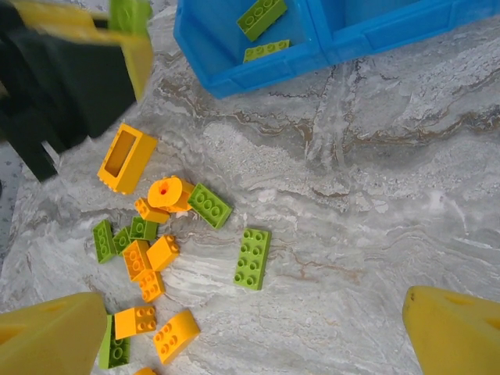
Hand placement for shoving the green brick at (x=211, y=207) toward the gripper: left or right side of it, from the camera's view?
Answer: left
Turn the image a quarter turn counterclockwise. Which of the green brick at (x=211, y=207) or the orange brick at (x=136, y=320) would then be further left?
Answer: the green brick
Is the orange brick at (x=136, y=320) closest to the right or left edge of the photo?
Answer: left
